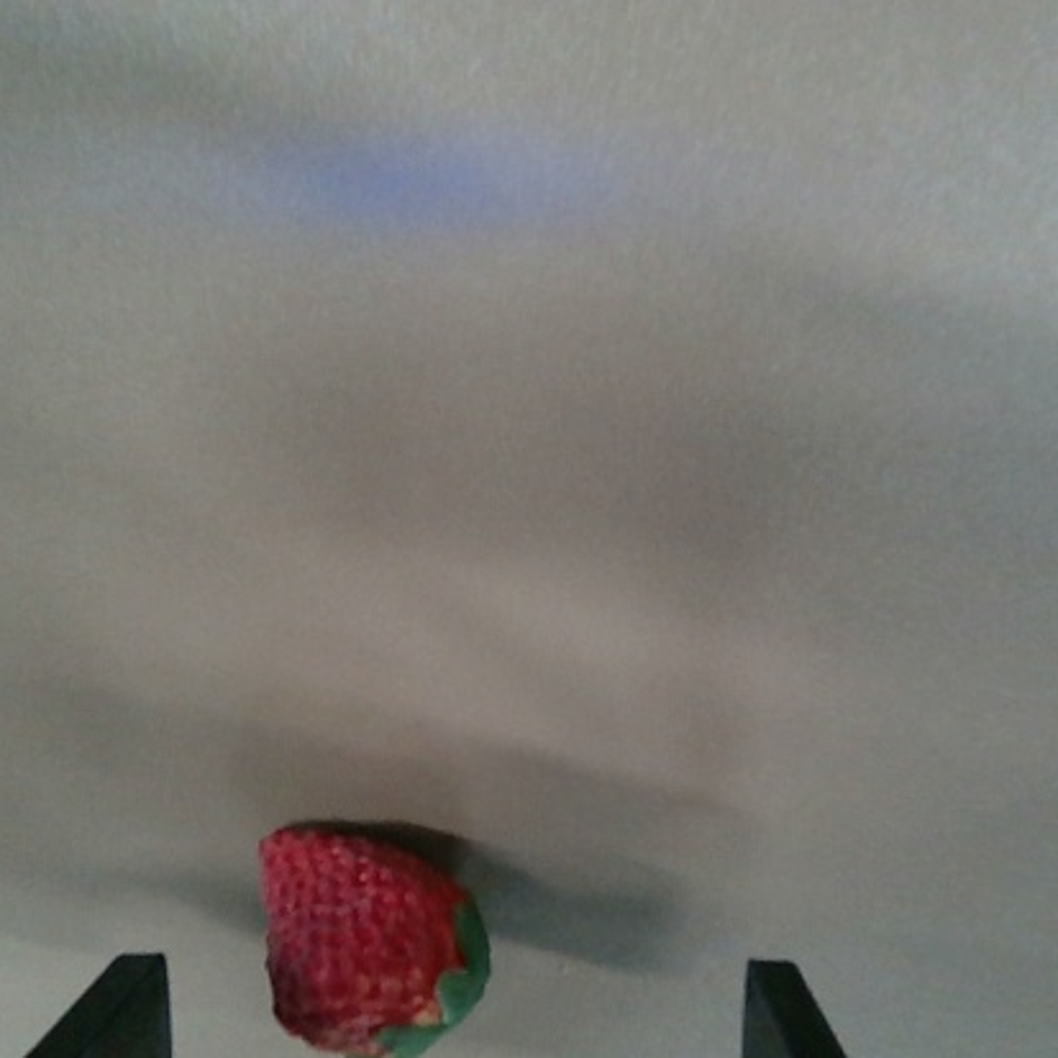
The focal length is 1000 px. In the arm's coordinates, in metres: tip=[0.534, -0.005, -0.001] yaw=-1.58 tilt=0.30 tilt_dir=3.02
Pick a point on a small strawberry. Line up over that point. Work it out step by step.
Small strawberry: at (380, 954)
Going straight down, the gripper lands at: (469, 951)
Gap right in the image ≈ -0.010 m
Gap up in the image ≈ 0.021 m
Image right, in the arm's axes = (cos(yaw), sin(yaw)) = (cos(-1.58), sin(-1.58)) = (-0.009, -1.000)
Image up, in the arm's axes = (-sin(yaw), cos(yaw)) = (1.000, -0.009)
Move = gap right * image right + gap up * image up = -0.010 * (-0.009, -1.000) + 0.021 * (1.000, -0.009) = (0.021, 0.010) m
Target = tip + move = (0.534, -0.005) + (0.021, 0.010) = (0.555, 0.005) m
Distance to move = sqrt(0.021^2 + 0.010^2) = 0.023 m
Lined up before moving (within 0.02 m)? 0.023 >= 0.02, so no
